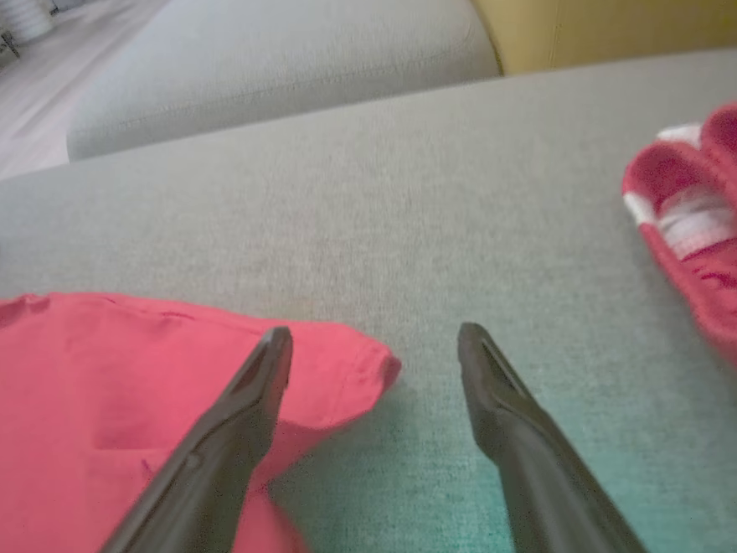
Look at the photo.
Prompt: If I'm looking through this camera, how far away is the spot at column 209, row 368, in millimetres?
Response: About 152 millimetres.

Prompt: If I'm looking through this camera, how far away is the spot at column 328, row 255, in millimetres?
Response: About 191 millimetres.

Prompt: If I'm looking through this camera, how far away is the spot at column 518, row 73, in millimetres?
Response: About 465 millimetres.

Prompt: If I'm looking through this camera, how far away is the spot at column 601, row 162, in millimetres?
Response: About 205 millimetres.

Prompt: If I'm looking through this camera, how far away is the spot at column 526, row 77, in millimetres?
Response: About 300 millimetres.

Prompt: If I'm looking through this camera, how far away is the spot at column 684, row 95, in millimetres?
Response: About 244 millimetres.

